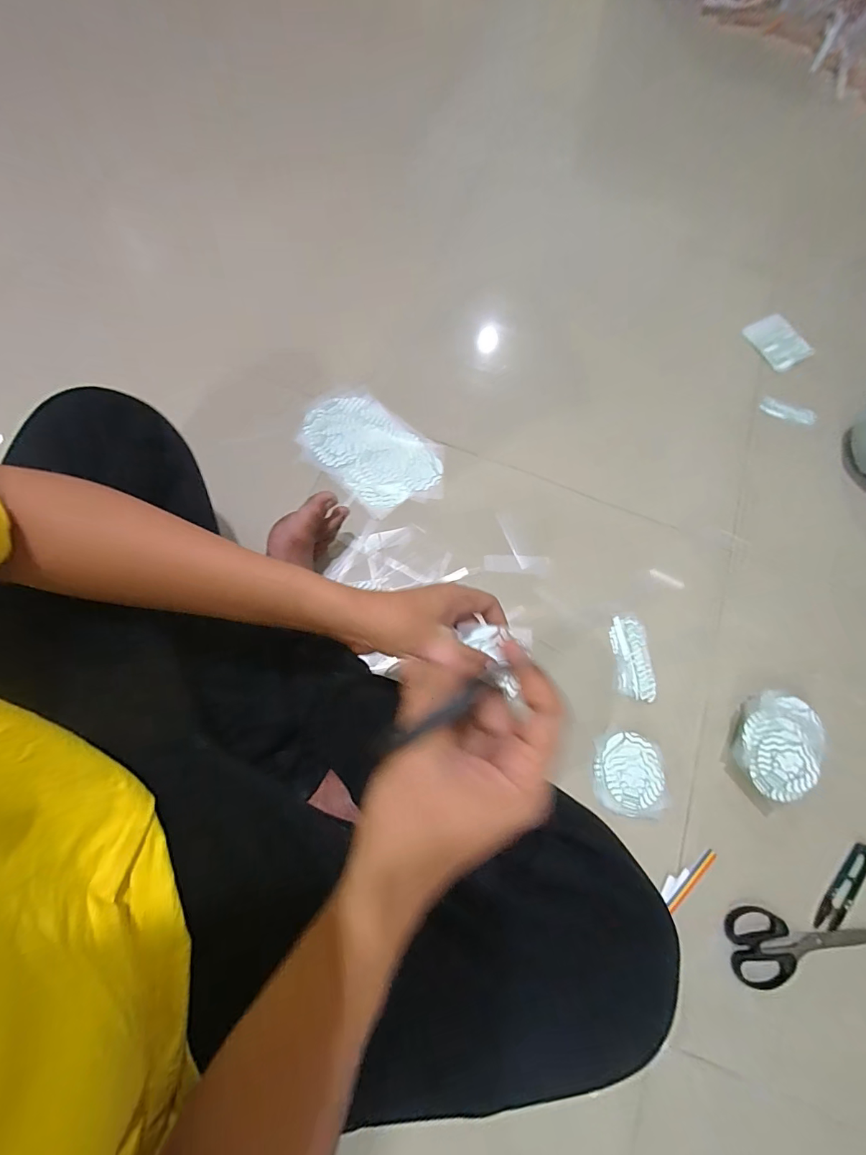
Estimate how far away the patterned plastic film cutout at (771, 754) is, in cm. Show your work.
Edge pixels: (777, 690), (777, 805)
Real span ≈ 14.2 cm
Apparent span = 805 − 690 = 115 px
Focal length ≈ 450 px
Depth = focal length × real span ÷ apparent span = 450 × 14.2 ÷ 115 = 55.6 cm
